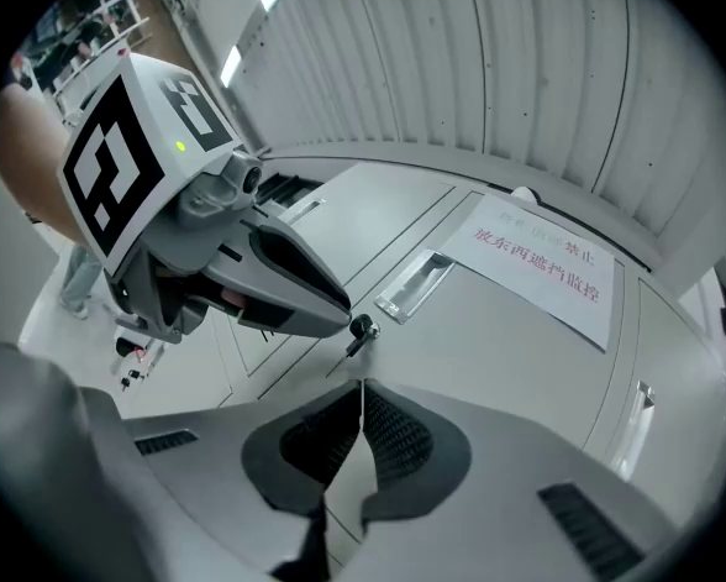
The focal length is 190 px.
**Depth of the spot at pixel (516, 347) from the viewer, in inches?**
5.4

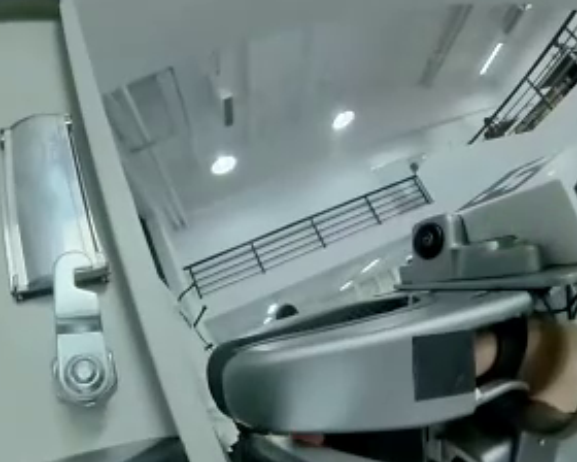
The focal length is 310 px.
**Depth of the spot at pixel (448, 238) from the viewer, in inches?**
5.7

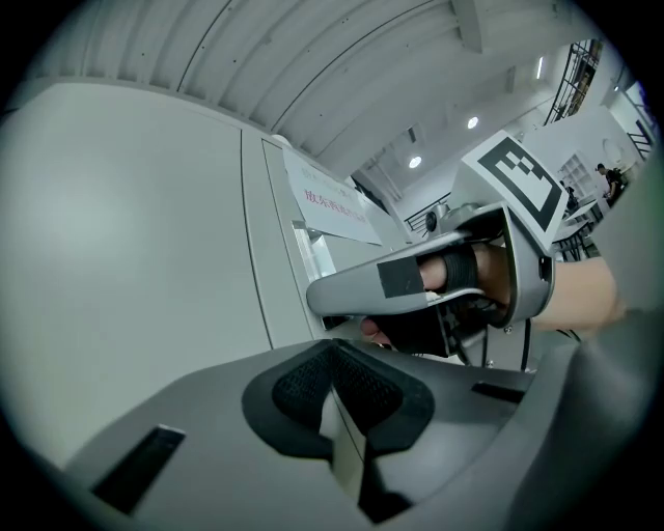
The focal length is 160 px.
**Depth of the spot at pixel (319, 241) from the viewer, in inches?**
6.7

